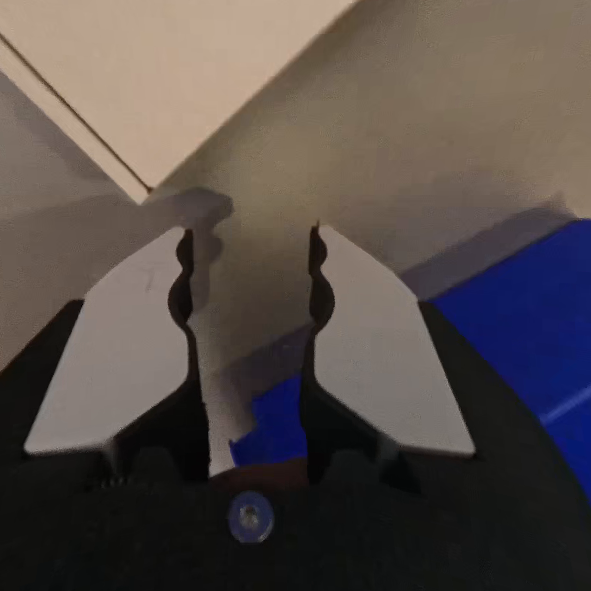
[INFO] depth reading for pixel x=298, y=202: 194 millimetres
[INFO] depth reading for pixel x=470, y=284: 261 millimetres
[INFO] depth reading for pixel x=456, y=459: 66 millimetres
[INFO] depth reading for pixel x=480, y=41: 197 millimetres
